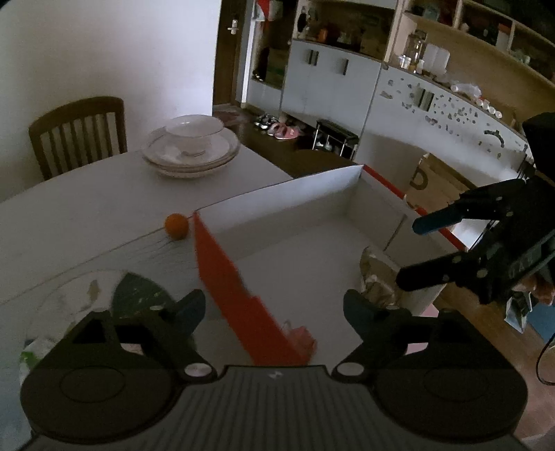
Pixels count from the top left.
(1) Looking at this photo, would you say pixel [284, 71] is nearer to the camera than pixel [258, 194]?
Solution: No
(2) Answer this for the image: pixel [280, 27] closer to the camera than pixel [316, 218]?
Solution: No
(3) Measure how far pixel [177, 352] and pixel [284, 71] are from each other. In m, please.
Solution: 2.685 meters
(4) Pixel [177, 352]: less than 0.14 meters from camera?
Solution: Yes
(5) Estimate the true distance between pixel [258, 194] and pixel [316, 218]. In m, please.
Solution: 0.138 meters
